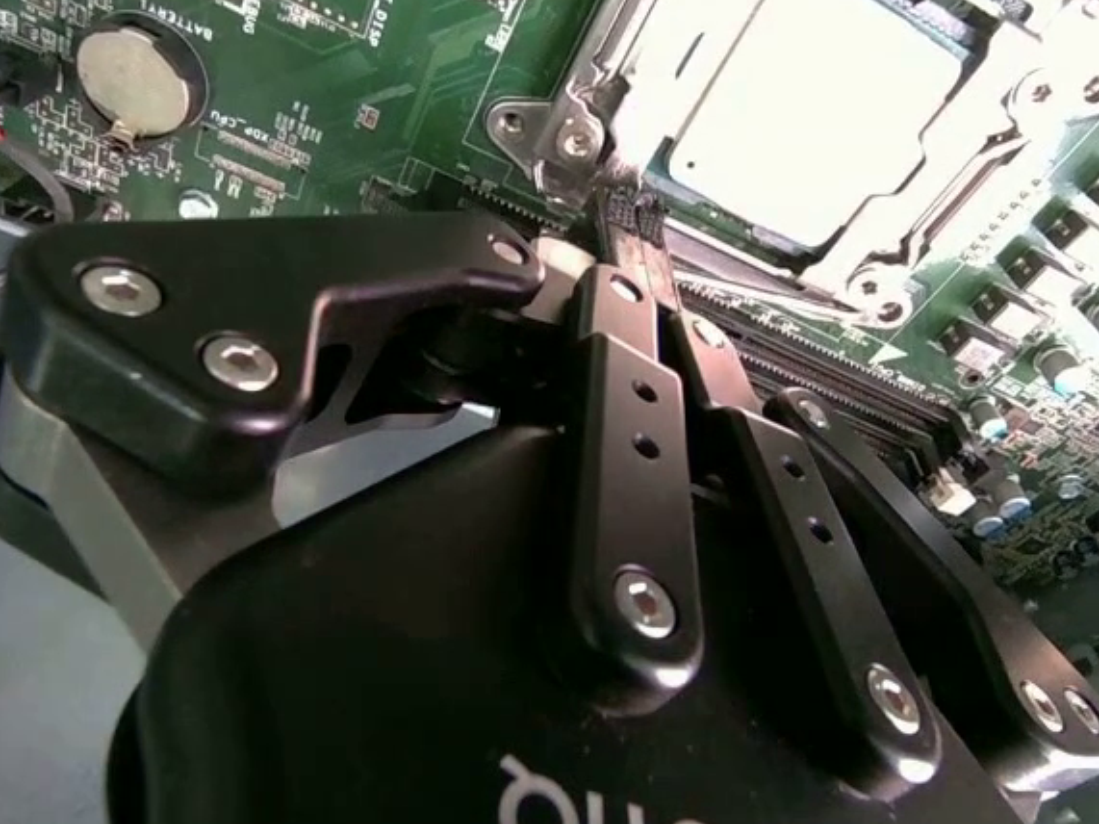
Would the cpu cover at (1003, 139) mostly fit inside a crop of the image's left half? no
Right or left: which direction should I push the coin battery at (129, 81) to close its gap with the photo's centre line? right
